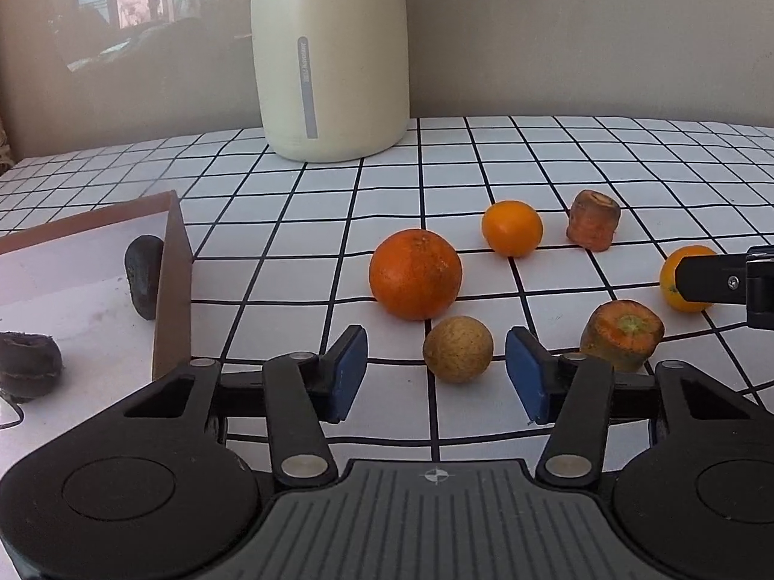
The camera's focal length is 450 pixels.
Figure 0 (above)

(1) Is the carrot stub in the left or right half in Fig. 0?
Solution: right
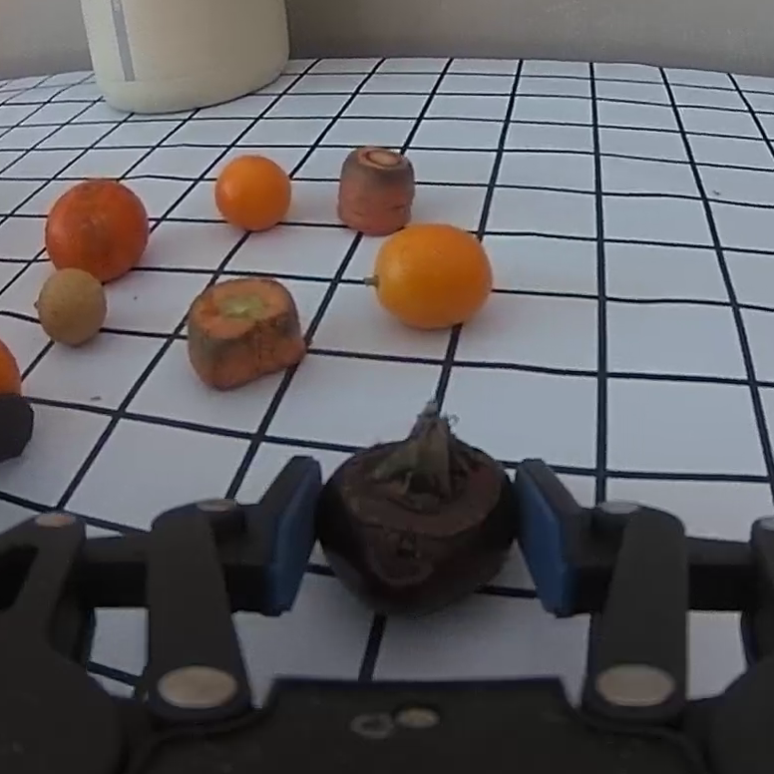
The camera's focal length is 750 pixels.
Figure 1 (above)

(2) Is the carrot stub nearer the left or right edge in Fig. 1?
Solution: left
